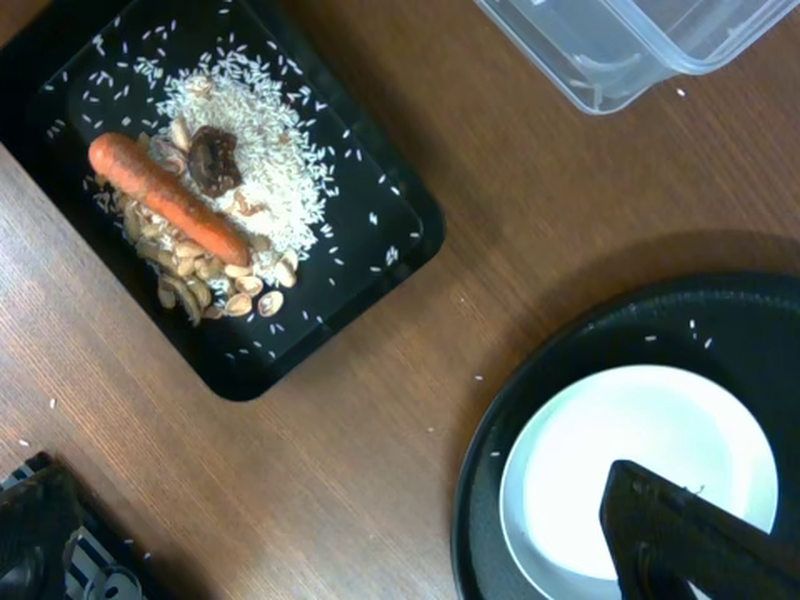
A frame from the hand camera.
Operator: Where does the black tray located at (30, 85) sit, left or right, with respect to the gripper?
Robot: Left!
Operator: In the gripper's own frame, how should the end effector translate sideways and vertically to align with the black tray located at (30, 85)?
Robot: Move 213 millimetres left and 43 millimetres up.
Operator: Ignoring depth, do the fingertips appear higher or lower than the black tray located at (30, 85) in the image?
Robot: In the image, the fingertips appear lower than the black tray located at (30, 85).
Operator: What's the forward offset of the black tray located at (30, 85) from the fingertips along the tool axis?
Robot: 320 millimetres from the fingertips.
